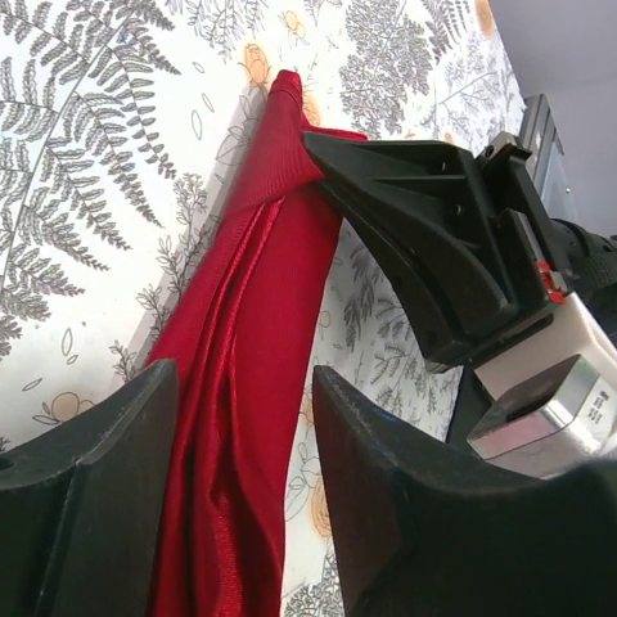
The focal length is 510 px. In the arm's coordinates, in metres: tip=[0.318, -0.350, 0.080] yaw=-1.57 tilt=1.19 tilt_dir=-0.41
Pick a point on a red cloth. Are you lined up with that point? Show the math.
Red cloth: at (238, 334)
Spot straight below the gripper: (134, 375)
Offset right in the picture: about 0.041 m
Offset up in the picture: about 0.017 m
Picture right, in the arm's axes = (cos(yaw), sin(yaw)) = (cos(-1.57), sin(-1.57)) = (0.001, -1.000)
Picture up, in the arm's axes = (-sin(yaw), cos(yaw)) = (1.000, 0.001)
Move = offset right * picture right + offset up * picture up = 0.041 * (0.001, -1.000) + 0.017 * (1.000, 0.001) = (0.017, -0.041) m
Target = tip + move = (0.318, -0.350) + (0.017, -0.041) = (0.335, -0.391) m
Length of the move = sqrt(0.017^2 + (-0.041)^2) = 0.044 m
Lined up (within 0.02 m)? 0.044 >= 0.02, so no
